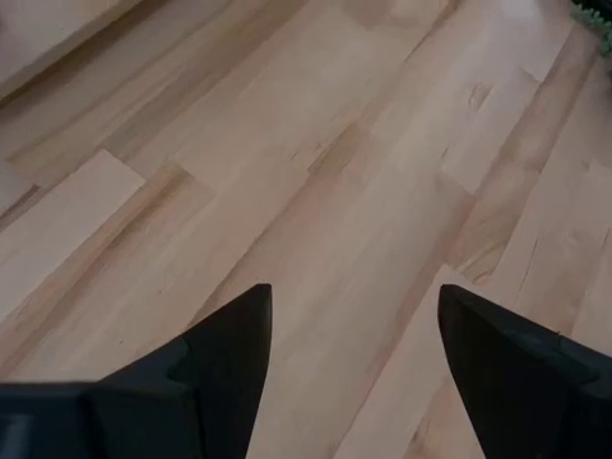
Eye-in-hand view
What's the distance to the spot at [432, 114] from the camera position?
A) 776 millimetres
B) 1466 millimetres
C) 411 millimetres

C

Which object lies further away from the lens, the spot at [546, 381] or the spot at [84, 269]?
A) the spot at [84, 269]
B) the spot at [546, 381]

A

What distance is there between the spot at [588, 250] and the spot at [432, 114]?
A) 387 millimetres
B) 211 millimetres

B

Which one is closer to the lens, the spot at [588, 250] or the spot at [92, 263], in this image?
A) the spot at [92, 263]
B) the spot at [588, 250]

A

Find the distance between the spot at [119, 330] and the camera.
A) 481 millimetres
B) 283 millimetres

B

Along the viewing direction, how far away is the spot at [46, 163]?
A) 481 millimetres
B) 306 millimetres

B

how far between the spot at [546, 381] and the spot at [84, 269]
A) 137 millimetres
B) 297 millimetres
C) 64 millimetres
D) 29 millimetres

B

